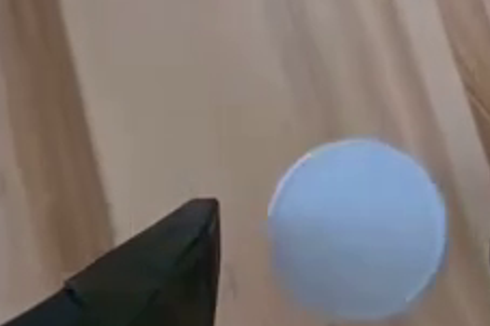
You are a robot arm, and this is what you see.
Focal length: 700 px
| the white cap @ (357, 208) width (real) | 1 inch |
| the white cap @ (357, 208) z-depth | 4 inches |
